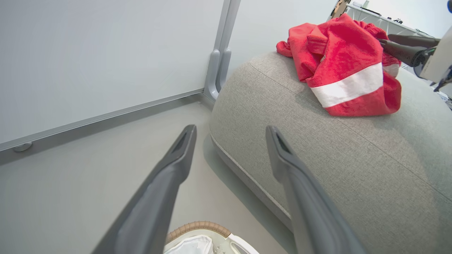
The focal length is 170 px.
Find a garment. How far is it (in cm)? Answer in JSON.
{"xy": [347, 71], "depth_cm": 26.1}
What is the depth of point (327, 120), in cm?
27.7
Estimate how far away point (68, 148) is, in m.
0.440
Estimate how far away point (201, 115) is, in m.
0.689
